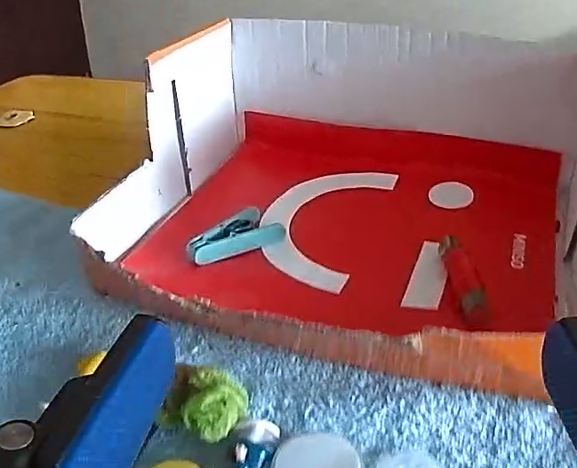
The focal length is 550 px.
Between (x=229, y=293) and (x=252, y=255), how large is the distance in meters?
0.036

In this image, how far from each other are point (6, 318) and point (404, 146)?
0.307 metres

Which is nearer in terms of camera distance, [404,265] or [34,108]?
[404,265]

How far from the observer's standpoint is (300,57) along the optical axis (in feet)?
1.322

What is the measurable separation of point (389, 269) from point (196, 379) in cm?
14.0

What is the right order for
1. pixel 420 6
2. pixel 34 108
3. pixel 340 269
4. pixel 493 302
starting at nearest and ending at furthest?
pixel 493 302 → pixel 340 269 → pixel 34 108 → pixel 420 6

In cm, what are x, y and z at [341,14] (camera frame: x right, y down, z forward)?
(13.3, -57.8, 136.3)

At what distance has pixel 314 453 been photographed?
221mm

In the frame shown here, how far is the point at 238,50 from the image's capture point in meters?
0.416

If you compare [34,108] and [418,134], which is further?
[34,108]

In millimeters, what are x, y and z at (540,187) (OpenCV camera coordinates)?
(182, -31, 369)

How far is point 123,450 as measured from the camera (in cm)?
8.6

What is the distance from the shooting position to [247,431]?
225 millimetres

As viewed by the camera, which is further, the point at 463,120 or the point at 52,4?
the point at 52,4

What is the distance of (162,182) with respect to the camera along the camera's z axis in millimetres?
373

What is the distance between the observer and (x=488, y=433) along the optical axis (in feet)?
0.741

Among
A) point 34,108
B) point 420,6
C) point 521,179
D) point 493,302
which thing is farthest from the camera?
point 420,6

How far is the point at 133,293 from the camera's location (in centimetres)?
29.6

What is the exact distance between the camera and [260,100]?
0.435 metres

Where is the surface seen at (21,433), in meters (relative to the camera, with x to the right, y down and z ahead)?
(-0.041, 0.031, 0.074)

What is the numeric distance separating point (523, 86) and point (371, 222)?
0.142 meters

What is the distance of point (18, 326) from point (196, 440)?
0.464 feet

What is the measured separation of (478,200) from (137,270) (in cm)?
23.3
